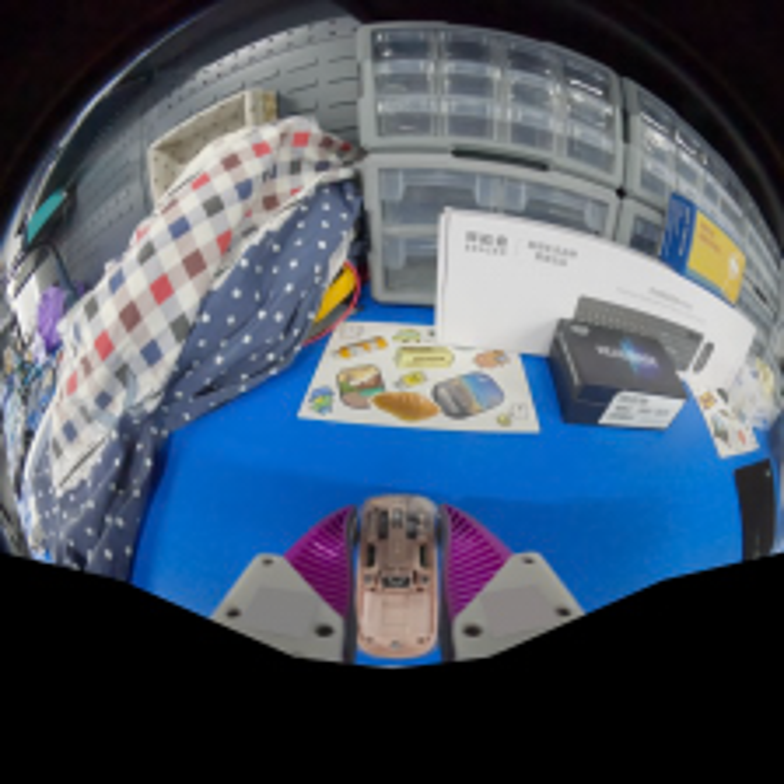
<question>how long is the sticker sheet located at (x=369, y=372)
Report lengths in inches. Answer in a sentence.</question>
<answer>At full length, the sticker sheet located at (x=369, y=372) measures close to 8.3 inches.</answer>
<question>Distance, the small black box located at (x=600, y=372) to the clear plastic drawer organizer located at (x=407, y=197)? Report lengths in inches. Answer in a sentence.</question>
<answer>Taking depth into account, the small black box located at (x=600, y=372) and the clear plastic drawer organizer located at (x=407, y=197) are 10.0 inches apart.</answer>
